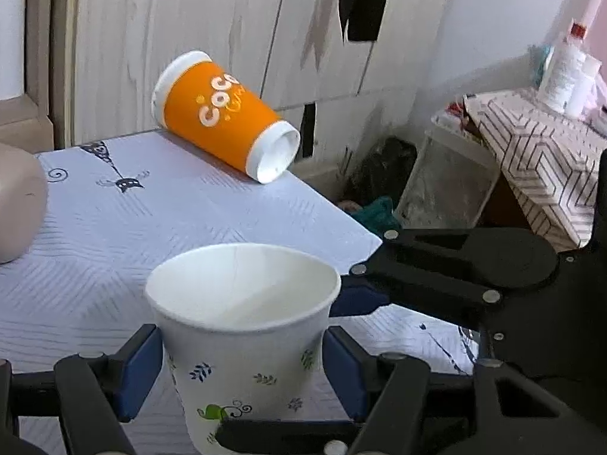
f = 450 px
Give the true size of the orange paper cup seen at (198, 101) along its longest axis. 15.0 centimetres
Which is at a greater distance from the camera, the orange paper cup seen at (198, 101) or the white floral paper cup seen at (251, 367)? the orange paper cup
the orange paper cup seen at (198, 101) how wide 7.0 centimetres
I'm curious how wide the white floral paper cup seen at (251, 367) is. 5.6 centimetres
